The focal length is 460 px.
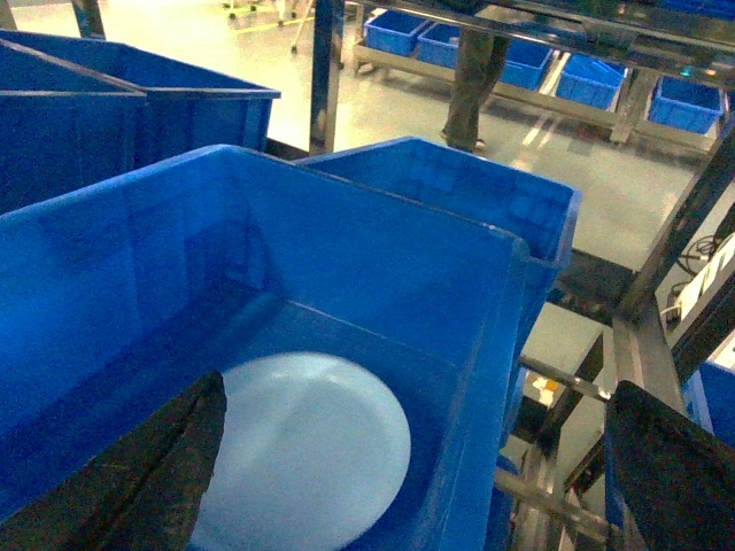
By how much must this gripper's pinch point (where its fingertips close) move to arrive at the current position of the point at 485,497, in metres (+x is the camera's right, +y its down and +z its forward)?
(0.037, 0.065, 0.088)

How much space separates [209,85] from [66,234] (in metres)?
0.77

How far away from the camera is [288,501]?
0.34m

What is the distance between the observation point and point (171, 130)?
0.76 metres

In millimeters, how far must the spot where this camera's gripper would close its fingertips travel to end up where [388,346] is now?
405

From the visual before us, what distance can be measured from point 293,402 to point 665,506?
35.5cm

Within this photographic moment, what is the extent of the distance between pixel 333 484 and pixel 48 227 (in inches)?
10.74

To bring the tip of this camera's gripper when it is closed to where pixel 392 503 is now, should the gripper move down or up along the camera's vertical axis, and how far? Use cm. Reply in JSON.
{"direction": "down", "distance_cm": 14.7}

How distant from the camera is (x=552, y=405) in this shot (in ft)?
3.42

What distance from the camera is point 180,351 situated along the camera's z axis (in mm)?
446

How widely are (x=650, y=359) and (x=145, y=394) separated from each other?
26.16 inches

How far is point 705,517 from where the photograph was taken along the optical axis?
0.243 feet

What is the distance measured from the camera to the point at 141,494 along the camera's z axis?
0.227ft

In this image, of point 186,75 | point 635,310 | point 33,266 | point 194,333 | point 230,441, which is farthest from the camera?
point 186,75

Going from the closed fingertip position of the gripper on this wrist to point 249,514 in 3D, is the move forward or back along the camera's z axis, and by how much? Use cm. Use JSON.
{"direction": "forward", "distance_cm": 22.4}

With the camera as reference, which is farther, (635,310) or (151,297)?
(635,310)

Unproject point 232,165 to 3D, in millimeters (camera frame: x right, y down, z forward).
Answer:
(-145, -124, 471)

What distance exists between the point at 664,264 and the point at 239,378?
70.7 centimetres

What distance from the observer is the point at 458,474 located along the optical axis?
0.649 ft

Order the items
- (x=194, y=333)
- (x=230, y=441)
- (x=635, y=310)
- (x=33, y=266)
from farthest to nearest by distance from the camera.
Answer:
(x=635, y=310), (x=194, y=333), (x=230, y=441), (x=33, y=266)

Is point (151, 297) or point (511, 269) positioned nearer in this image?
point (511, 269)

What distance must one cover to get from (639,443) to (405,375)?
38.9 cm

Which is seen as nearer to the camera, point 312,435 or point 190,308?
point 312,435

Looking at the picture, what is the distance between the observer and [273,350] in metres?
0.47

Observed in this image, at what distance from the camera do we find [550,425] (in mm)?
1030

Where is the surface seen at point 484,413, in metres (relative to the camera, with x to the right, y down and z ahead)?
(0.055, 0.064, 0.229)

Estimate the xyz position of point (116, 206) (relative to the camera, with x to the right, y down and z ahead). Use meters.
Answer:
(-0.202, -0.063, 0.360)
